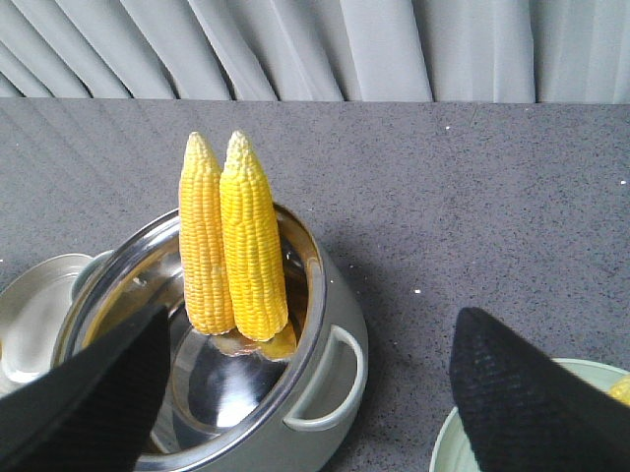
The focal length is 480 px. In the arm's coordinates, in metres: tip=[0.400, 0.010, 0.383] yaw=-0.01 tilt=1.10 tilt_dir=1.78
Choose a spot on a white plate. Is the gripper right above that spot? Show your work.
White plate: pixel (451, 456)
Spot straight below the gripper: below the picture
Gap right in the picture ≈ -0.007 m
Gap up in the picture ≈ 0.039 m
Picture right, in the arm's axes = (cos(yaw), sin(yaw)) = (cos(-0.01), sin(-0.01)) = (1.000, -0.010)
Picture up, in the arm's axes = (-sin(yaw), cos(yaw)) = (0.010, 1.000)
Move = gap right × picture right + gap up × picture up = -0.007 × (1.000, -0.010) + 0.039 × (0.010, 1.000) = (-0.007, 0.039) m
Goal = tip + move = (0.400, 0.010) + (-0.007, 0.039) = (0.393, 0.049) m
Distance to move = √((-0.007)² + 0.039²) = 0.040 m
Lined up (within 0.02 m)? 0.040 ≥ 0.02, so no
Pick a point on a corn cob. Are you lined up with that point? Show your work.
Corn cob: pixel (248, 215)
Spot straight below the gripper: below the picture
Gap right in the picture ≈ -0.112 m
Gap up in the picture ≈ 0.185 m
Picture right, in the arm's axes = (cos(yaw), sin(yaw)) = (cos(-0.01), sin(-0.01)) = (1.000, -0.010)
Picture up, in the arm's axes = (-sin(yaw), cos(yaw)) = (0.010, 1.000)
Move = gap right × picture right + gap up × picture up = -0.112 × (1.000, -0.010) + 0.185 × (0.010, 1.000) = (-0.110, 0.186) m
Goal = tip + move = (0.400, 0.010) + (-0.110, 0.186) = (0.290, 0.196) m
Distance to move = √((-0.110)² + 0.186²) = 0.216 m
Lined up (within 0.02 m)? 0.216 ≥ 0.02, so no
